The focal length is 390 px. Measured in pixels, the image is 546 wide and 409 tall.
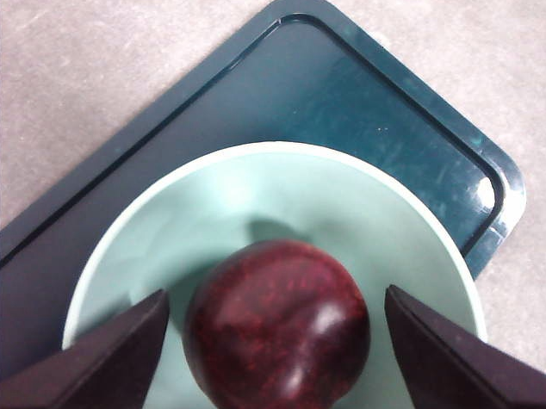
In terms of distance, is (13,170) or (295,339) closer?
(295,339)

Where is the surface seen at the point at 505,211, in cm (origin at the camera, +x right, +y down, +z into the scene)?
(11.1, 0.3, 18.7)

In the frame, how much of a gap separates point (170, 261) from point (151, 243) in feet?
0.058

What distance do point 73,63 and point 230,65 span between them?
75 millimetres

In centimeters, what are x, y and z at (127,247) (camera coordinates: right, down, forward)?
(-4.5, 1.3, 12.2)

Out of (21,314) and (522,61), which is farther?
(522,61)

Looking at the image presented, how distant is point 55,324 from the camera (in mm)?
159

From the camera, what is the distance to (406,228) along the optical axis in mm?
134

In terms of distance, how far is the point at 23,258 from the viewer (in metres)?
0.164

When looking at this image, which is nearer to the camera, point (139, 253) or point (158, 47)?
point (139, 253)

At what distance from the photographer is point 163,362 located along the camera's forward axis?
6.06 inches

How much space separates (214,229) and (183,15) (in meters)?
0.118

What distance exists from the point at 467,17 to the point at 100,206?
0.220 m

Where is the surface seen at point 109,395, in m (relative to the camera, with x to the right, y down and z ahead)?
(-0.037, 0.043, 0.089)

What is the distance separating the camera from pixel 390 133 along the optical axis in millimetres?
195

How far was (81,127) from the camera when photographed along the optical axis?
182mm

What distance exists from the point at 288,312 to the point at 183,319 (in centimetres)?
6.9

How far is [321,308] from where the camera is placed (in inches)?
4.34

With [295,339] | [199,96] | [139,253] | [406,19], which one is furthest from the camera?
[406,19]

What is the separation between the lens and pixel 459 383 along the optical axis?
80 millimetres

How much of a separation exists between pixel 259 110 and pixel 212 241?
0.071 meters

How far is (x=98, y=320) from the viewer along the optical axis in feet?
0.383

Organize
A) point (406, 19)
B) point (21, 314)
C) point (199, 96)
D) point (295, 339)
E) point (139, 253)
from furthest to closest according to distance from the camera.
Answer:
point (406, 19), point (199, 96), point (21, 314), point (139, 253), point (295, 339)
